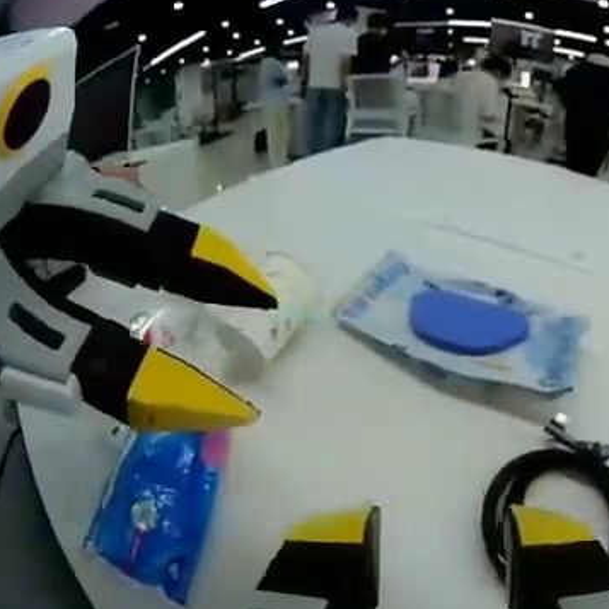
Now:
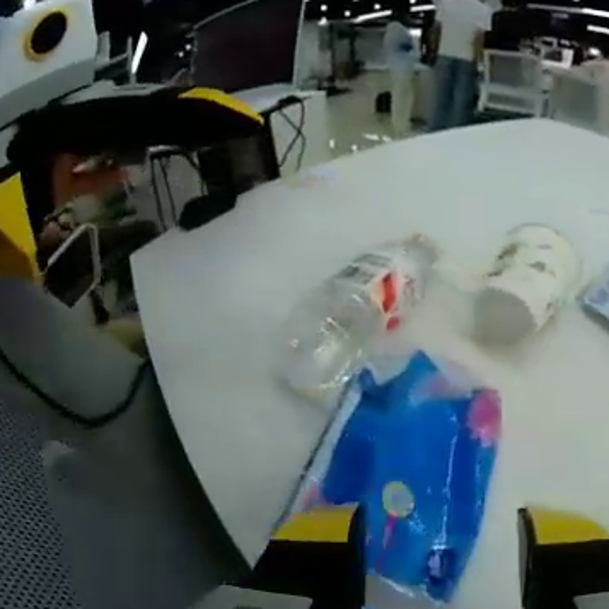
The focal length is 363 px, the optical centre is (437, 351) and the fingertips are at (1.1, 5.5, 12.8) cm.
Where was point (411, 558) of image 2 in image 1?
[155, 566]
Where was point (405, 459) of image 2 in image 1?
[151, 486]
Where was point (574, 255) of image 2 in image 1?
[307, 275]
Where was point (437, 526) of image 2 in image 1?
[174, 539]
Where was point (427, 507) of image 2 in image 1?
[167, 525]
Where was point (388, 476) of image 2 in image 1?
[138, 500]
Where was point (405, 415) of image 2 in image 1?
[146, 452]
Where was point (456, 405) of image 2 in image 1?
[191, 441]
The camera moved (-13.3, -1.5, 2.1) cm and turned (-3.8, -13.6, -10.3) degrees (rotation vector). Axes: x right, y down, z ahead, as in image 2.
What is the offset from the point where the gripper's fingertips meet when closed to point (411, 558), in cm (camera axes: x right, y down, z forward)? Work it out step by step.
In image 1: (155, 566)
Lens distortion: too large to triangulate
Depth ≈ 15.6 cm
Right of the camera ≈ -1.2 cm
Down from the camera ≈ 10.1 cm
Offset = (right, down, depth) - fingertips = (-1.2, 10.1, 15.6) - (1.1, 5.5, 12.8) = (-2.3, 4.6, 2.8) cm
Between the fingers? no
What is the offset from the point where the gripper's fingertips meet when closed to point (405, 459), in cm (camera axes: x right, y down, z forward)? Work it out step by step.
In image 1: (151, 486)
Lens distortion: too large to triangulate
Depth ≈ 18.5 cm
Right of the camera ≈ -1.7 cm
Down from the camera ≈ 5.7 cm
Offset = (right, down, depth) - fingertips = (-1.7, 5.7, 18.5) - (1.1, 5.5, 12.8) = (-2.8, 0.2, 5.7) cm
Between the fingers? no
